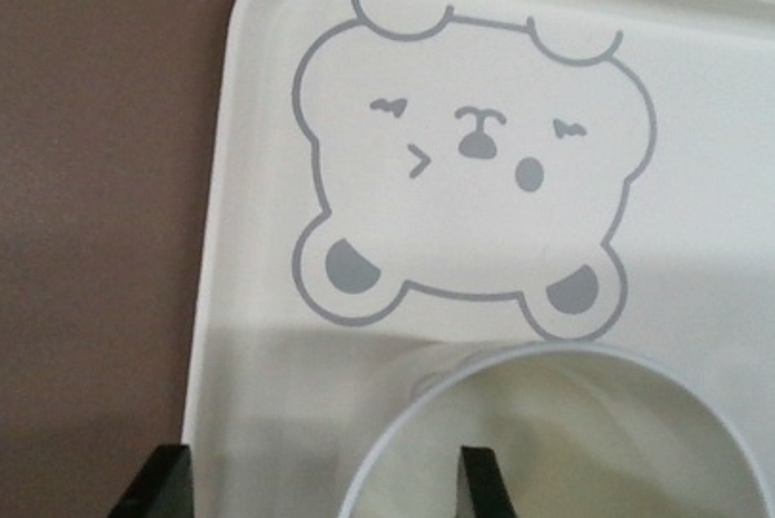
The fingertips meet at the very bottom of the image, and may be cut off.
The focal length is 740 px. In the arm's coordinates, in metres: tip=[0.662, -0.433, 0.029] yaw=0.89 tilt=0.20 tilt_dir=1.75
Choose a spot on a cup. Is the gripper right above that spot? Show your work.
Cup: pixel (615, 457)
Spot straight below the gripper: (322, 508)
Offset right in the image ~ 0.072 m
Offset up in the image ~ 0.007 m
Image right, in the arm's axes = (cos(yaw), sin(yaw)) = (cos(0.89), sin(0.89)) = (0.629, 0.777)
Image up, in the arm's axes = (-sin(yaw), cos(yaw)) = (-0.777, 0.629)
Move = offset right * image right + offset up * image up = 0.072 * (0.629, 0.777) + 0.007 * (-0.777, 0.629) = (0.040, 0.060) m
Target = tip + move = (0.662, -0.433) + (0.040, 0.060) = (0.702, -0.373) m
Distance to move = sqrt(0.040**2 + 0.060**2) = 0.072 m
Lined up (within 0.02 m)? 0.072 >= 0.02, so no
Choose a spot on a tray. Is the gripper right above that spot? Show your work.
Tray: pixel (483, 142)
Spot straight below the gripper: (322, 508)
Offset right in the image ~ 0.048 m
Offset up in the image ~ 0.088 m
Image right, in the arm's axes = (cos(yaw), sin(yaw)) = (cos(0.89), sin(0.89)) = (0.629, 0.777)
Image up, in the arm's axes = (-sin(yaw), cos(yaw)) = (-0.777, 0.629)
Move = offset right * image right + offset up * image up = 0.048 * (0.629, 0.777) + 0.088 * (-0.777, 0.629) = (-0.038, 0.093) m
Target = tip + move = (0.662, -0.433) + (-0.038, 0.093) = (0.624, -0.340) m
Distance to move = sqrt((-0.038)**2 + 0.093**2) = 0.100 m
Lined up (within 0.02 m)? 0.100 >= 0.02, so no
